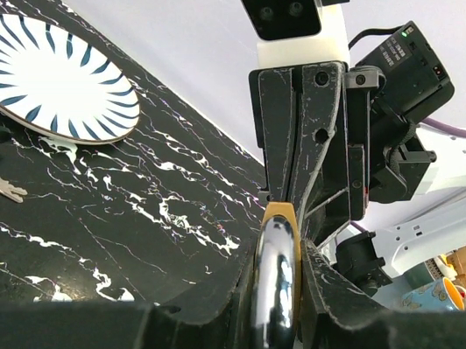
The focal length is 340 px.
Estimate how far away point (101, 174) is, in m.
0.42
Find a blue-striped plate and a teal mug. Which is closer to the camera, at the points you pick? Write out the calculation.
Blue-striped plate: at (63, 89), depth ≈ 43.8 cm
Teal mug: at (439, 295), depth ≈ 76.7 cm
Compare the depths: 43.8 < 76.7
Closer: blue-striped plate
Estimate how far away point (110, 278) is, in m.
0.36
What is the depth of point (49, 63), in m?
0.44
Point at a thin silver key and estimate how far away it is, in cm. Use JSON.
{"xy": [10, 191], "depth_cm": 33.2}
